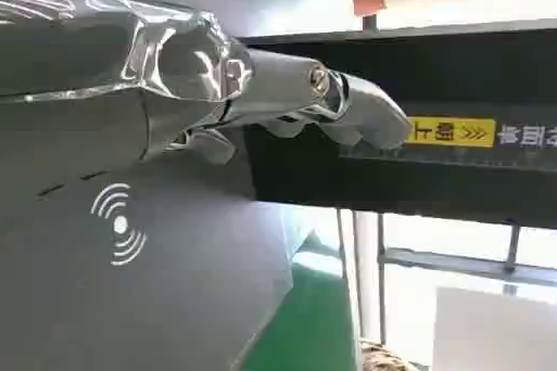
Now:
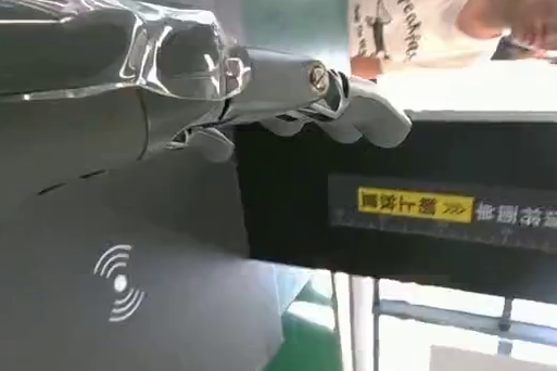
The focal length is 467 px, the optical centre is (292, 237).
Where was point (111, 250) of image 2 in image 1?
[109, 188]
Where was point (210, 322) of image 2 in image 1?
[217, 267]
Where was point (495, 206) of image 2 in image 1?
[519, 128]
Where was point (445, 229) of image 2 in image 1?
[465, 156]
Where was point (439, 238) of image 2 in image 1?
[457, 165]
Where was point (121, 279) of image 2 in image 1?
[121, 220]
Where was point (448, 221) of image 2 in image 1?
[468, 147]
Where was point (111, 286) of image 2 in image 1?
[111, 228]
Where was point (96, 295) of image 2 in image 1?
[94, 237]
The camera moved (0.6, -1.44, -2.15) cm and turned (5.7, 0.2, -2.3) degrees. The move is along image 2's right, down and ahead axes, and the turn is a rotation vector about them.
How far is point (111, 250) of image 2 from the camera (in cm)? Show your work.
In image 1: (109, 188)
Lens distortion: small
Without the rotation = (109, 188) rotated by (-5.7, -0.2, 2.3) degrees = (109, 227)
Disparity in y = 227 - 250 = -23 px
Pixels from centre = 227 - 237 = -10 px
Depth = (focal length × move down - pixels from centre × move ahead) / disparity = (467 × (-1.44) - (-10) × (-2.15)) / (-23) = (-672.48 - 21.5) / (-23) = -693.98 / (-23) = 30.2 cm
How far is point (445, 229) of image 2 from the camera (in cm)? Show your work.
In image 1: (465, 156)
Lens distortion: small
Without the rotation = (465, 156) rotated by (-5.7, -0.2, 2.3) degrees = (463, 210)
Disparity in y = 210 - 229 = -19 px
Pixels from centre = 210 - 237 = -27 px
Depth = (focal length × move down - pixels from centre × move ahead) / disparity = (467 × (-1.44) - (-27) × (-2.15)) / (-19) = (-672.48 - 58.05) / (-19) = -730.53 / (-19) = 38.4 cm
